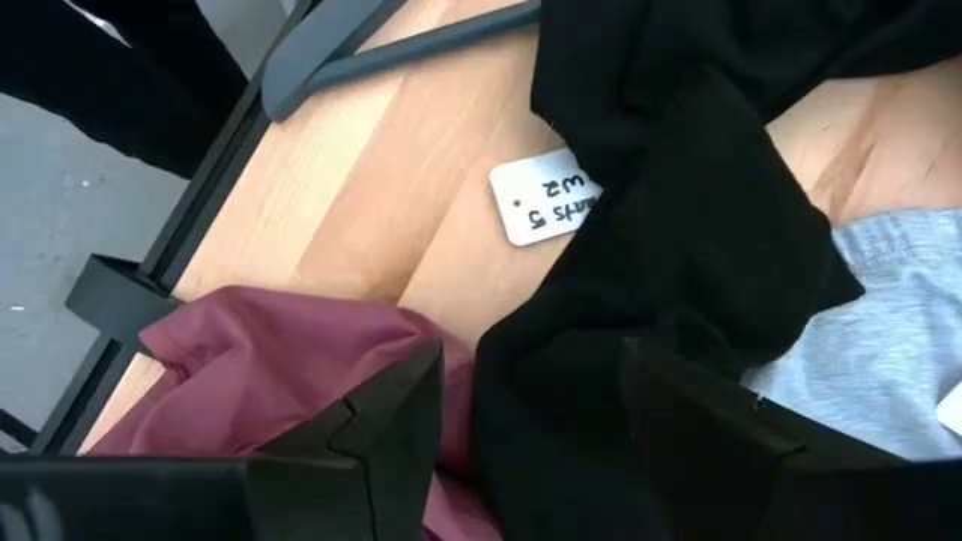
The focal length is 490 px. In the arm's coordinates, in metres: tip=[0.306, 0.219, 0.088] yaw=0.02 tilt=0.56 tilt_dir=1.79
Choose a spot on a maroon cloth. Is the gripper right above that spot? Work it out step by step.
Maroon cloth: at (286, 361)
Spot straight below the gripper: (533, 359)
Error right in the picture: about -0.098 m
Error up in the picture: about -0.001 m
Picture right, in the arm's axes = (cos(yaw), sin(yaw)) = (cos(0.02), sin(0.02)) = (1.000, 0.020)
Picture up, in the arm's axes = (-sin(yaw), cos(yaw)) = (-0.020, 1.000)
Move = error right * picture right + error up * picture up = -0.098 * (1.000, 0.020) + (-0.001) * (-0.020, 1.000) = (-0.098, -0.003) m
Goal = tip + move = (0.306, 0.219) + (-0.098, -0.003) = (0.208, 0.216) m
Length of the move = sqrt((-0.098)^2 + (-0.003)^2) = 0.098 m
Lined up (within 0.02 m)? 0.098 >= 0.02, so no
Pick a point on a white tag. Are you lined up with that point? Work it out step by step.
White tag: at (544, 196)
Spot straight below the gripper: (533, 359)
Error right in the picture: about 0.005 m
Error up in the picture: about 0.067 m
Picture right, in the arm's axes = (cos(yaw), sin(yaw)) = (cos(0.02), sin(0.02)) = (1.000, 0.020)
Picture up, in the arm's axes = (-sin(yaw), cos(yaw)) = (-0.020, 1.000)
Move = error right * picture right + error up * picture up = 0.005 * (1.000, 0.020) + 0.067 * (-0.020, 1.000) = (0.004, 0.067) m
Goal = tip + move = (0.306, 0.219) + (0.004, 0.067) = (0.310, 0.286) m
Length of the move = sqrt(0.004^2 + 0.067^2) = 0.067 m
Lined up (within 0.02 m)? 0.067 >= 0.02, so no
